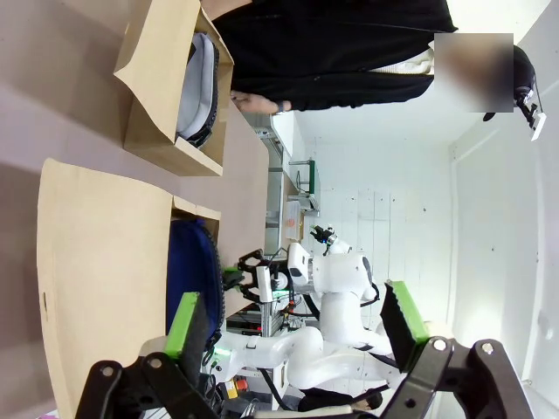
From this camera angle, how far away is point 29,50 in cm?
22.2

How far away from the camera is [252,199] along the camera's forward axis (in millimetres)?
1083

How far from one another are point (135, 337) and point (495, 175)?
10.362 feet

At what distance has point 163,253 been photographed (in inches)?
14.91

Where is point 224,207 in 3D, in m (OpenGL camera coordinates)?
(-0.143, 0.018, -0.827)

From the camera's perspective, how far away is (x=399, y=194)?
336.9 cm

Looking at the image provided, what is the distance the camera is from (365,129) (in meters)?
3.366

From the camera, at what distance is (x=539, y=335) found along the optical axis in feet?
5.390

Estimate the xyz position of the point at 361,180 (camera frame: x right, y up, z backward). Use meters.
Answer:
(0.915, 0.380, -3.454)

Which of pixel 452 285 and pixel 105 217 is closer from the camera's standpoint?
pixel 105 217

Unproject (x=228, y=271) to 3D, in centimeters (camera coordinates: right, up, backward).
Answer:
(-12.9, -14.6, -78.7)

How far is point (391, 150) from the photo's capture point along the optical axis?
135.66 inches

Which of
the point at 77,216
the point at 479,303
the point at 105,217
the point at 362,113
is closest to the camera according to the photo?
the point at 77,216

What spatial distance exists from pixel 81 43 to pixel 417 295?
355.6 cm

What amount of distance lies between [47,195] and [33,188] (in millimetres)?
89

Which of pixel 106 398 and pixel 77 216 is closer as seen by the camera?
pixel 106 398

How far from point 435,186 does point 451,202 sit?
268 mm

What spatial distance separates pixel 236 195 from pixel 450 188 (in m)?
3.180

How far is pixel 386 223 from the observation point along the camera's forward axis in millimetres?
3344

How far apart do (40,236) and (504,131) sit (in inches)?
126.95

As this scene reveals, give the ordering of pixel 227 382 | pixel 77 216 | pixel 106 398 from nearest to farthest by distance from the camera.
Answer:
pixel 106 398 → pixel 77 216 → pixel 227 382

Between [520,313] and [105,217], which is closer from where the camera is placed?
[105,217]

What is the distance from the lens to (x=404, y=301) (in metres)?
0.118
